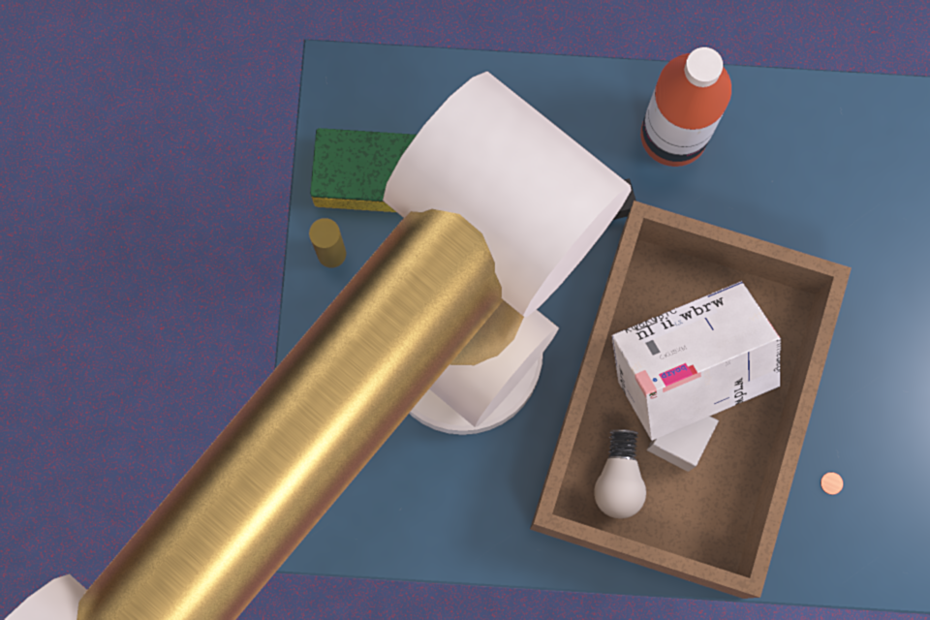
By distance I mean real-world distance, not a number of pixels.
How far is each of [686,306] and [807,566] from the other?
26.5 cm

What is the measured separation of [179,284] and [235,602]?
1.470 metres

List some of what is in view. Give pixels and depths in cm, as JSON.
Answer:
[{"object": "bulb", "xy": [621, 478], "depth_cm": 129.8}, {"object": "cylinder", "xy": [327, 242], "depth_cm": 131.1}]

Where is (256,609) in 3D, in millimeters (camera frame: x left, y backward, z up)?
(315, -2236, -452)

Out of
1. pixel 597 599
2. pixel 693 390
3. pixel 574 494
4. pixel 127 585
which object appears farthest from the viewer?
pixel 597 599

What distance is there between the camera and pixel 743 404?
4.447ft

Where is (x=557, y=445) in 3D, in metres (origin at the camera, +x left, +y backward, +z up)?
(-0.081, -1.298, -0.118)

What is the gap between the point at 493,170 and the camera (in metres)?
0.915

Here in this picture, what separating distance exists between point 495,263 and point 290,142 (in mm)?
1509

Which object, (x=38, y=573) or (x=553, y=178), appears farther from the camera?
(x=38, y=573)

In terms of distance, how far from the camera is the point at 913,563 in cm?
132.9

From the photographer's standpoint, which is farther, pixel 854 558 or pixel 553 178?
pixel 854 558

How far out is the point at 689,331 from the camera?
1260 mm

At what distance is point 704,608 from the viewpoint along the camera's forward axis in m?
2.239

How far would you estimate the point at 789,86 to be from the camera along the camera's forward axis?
55.98 inches

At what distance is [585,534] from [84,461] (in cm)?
123.3

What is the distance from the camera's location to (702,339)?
1253 millimetres

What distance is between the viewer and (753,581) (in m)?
1.252
